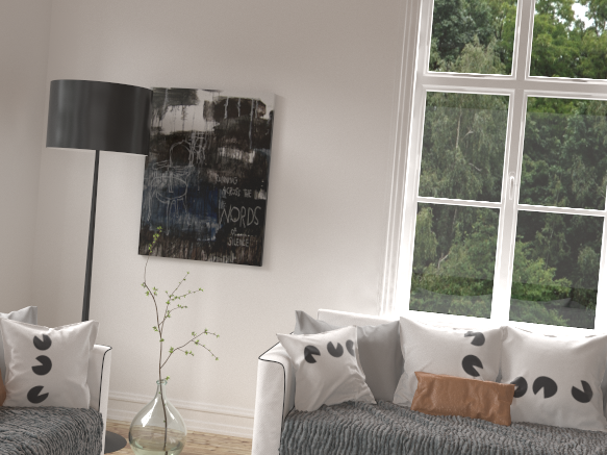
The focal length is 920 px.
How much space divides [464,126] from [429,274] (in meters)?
0.80

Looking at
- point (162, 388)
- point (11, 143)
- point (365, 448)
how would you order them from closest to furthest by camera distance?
point (365, 448) → point (162, 388) → point (11, 143)

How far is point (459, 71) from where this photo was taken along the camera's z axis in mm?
4877

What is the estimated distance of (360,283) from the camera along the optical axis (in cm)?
478

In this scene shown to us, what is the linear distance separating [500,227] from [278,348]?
4.98 ft

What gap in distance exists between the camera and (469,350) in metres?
4.00

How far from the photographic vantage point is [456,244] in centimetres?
490

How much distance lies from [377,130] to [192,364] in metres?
1.58

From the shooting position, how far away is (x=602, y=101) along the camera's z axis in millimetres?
4760

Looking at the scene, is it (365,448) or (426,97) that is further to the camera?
(426,97)

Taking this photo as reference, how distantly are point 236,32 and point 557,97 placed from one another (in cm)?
169

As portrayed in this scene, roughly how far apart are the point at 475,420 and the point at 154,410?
57.5 inches

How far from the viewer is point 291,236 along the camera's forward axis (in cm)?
484

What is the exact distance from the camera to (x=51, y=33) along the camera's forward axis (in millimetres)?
5036

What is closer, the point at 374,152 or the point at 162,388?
the point at 162,388

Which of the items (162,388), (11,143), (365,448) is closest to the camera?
(365,448)

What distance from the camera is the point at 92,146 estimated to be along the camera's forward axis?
13.9 ft

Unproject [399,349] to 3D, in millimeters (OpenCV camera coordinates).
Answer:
(424, 542, 4150)

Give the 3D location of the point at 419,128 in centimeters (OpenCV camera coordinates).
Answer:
(61, -52, 489)

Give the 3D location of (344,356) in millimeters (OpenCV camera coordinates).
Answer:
(169, 541, 3895)

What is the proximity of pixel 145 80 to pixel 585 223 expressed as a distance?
95.4 inches

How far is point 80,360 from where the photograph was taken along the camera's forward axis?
138 inches
